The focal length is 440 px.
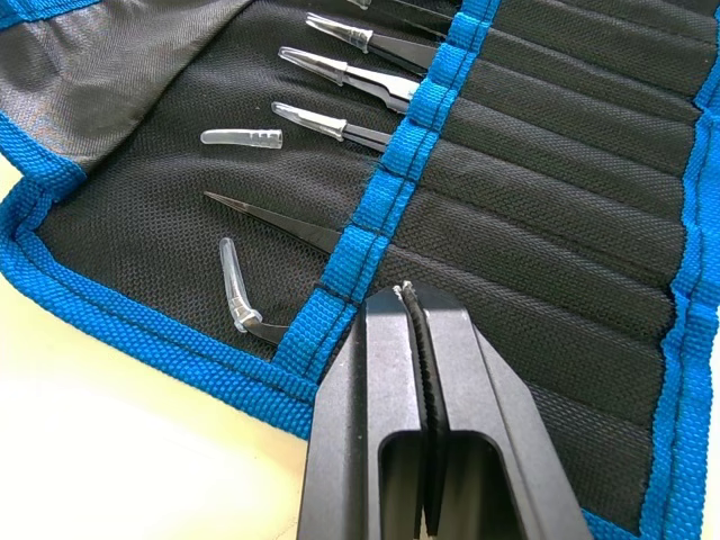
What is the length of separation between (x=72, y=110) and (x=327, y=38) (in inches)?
3.14

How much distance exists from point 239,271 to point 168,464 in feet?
0.150

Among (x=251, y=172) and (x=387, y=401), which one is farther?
(x=251, y=172)

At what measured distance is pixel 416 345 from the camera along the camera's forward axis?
0.236ft

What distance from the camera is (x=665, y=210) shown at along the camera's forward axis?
0.117 metres

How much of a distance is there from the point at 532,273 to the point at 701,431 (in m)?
0.047

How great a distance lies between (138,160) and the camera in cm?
12.3

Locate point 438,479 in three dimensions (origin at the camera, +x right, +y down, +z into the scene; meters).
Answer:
(0.011, 0.030, 0.061)

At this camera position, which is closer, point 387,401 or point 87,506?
point 387,401

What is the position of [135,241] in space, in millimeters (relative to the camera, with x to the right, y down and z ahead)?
(-57, -6, 112)

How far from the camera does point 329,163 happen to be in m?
0.125

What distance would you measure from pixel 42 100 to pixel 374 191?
101 mm

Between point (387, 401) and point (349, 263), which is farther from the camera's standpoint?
point (349, 263)

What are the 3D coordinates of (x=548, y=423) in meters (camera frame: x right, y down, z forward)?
(0.040, 0.034, 0.093)

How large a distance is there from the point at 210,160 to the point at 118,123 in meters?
0.031

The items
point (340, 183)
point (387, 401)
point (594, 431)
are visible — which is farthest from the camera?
point (340, 183)

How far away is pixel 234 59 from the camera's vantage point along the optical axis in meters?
0.141

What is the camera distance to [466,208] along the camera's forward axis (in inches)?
4.57

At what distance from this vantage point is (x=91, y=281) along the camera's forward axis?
10.9 centimetres

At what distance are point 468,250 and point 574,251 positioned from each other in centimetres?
2.7

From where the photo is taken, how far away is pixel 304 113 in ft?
0.429

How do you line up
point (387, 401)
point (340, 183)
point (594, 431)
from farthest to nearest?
1. point (340, 183)
2. point (594, 431)
3. point (387, 401)

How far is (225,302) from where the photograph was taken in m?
0.106
